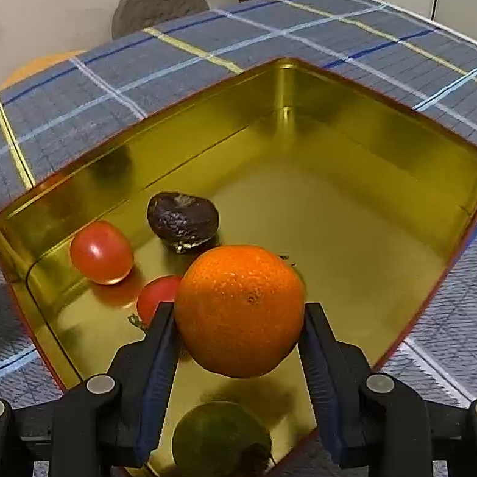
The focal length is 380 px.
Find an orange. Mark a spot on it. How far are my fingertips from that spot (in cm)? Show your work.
Where the fingertips would meet: at (240, 319), depth: about 12.9 cm
Orange: at (239, 309), depth: about 9.8 cm
Ahead = object depth - fingertip depth = 9.8 - 12.9 = -3.1 cm
Right of the fingertips: about -0.1 cm
Down from the fingertips: about -1.1 cm
Distance = sqrt(ahead^2 + right^2 + down^2) = sqrt((-3.1)^2 + (-0.1)^2 + (-1.1)^2) = 3.3 cm
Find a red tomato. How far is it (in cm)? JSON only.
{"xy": [100, 249], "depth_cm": 17.9}
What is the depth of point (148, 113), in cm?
30.5
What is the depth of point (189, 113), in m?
0.232
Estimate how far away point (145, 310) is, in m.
0.158
